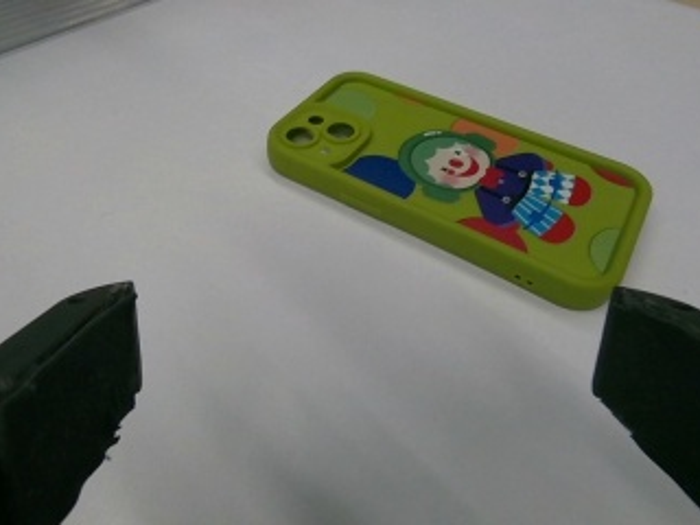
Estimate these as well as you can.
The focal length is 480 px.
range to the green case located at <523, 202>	19 centimetres
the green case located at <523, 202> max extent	15 centimetres
